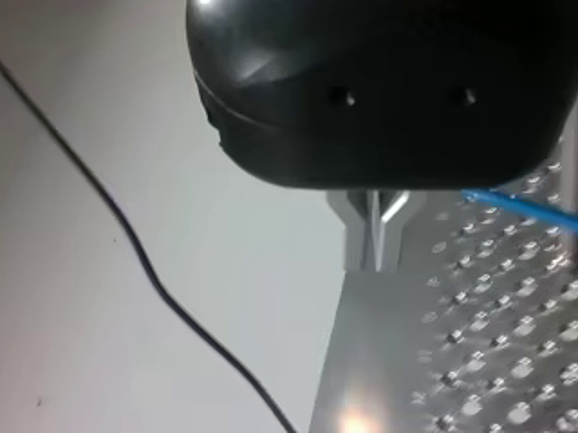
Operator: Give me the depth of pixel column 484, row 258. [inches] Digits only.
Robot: 10.6
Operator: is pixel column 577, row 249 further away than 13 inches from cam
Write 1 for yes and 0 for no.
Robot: 0
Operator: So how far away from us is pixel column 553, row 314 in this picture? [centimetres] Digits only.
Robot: 24.3
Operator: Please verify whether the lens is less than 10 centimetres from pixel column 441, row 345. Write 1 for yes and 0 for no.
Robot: 0
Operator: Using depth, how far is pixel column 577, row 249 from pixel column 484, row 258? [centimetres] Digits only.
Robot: 4.3
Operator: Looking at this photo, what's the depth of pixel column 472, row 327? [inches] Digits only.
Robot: 10.0
